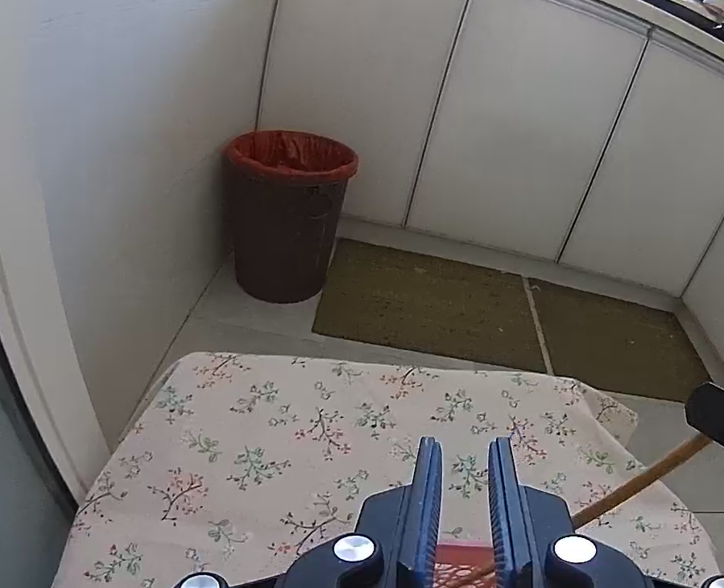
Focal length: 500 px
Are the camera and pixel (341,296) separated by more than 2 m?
no
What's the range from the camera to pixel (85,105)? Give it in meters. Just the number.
0.461
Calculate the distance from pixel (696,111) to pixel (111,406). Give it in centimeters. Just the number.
129.6
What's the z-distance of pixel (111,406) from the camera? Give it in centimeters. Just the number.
66.4
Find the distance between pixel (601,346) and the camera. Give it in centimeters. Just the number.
107.8
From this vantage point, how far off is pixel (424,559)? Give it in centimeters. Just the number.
7.6
